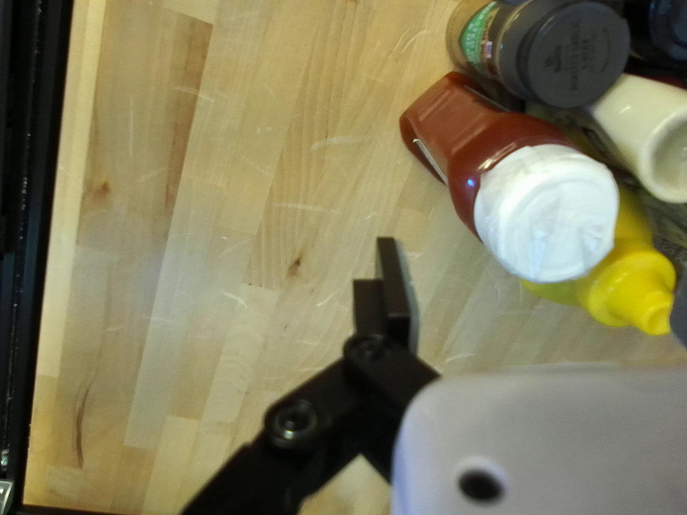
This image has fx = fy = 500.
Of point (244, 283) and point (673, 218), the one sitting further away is point (244, 283).
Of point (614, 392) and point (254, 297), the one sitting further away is point (254, 297).
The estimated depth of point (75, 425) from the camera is 41.0 centimeters.
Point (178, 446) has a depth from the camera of 43.4 centimeters.
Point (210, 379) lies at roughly 40.1 centimeters from the camera.
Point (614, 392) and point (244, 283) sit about 30.0 centimeters from each other.
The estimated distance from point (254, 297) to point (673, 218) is 26.3 centimeters.
